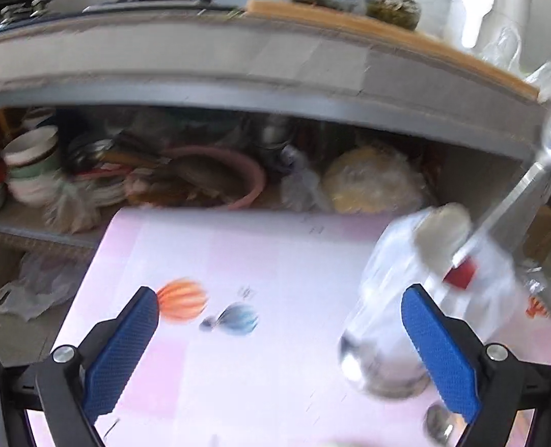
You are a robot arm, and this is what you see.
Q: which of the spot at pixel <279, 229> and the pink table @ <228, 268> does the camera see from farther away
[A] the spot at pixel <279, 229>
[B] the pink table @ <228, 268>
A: A
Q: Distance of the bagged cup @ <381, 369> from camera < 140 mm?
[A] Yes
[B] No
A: B
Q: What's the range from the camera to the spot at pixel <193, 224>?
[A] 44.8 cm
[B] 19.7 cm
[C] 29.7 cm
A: A
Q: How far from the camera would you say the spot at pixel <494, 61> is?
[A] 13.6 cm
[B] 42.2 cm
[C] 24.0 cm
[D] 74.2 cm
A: B
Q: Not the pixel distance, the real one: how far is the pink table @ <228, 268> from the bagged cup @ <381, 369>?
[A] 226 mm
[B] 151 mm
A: A
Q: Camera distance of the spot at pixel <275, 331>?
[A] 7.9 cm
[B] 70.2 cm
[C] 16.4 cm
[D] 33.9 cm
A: D
